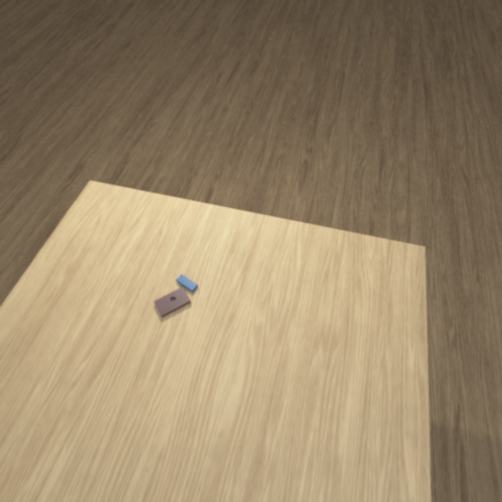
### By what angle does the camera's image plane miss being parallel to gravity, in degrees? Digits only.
57

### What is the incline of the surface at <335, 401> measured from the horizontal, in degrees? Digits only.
0

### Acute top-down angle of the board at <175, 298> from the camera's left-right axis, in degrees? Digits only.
31

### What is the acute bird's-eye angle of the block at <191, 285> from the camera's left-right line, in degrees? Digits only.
35

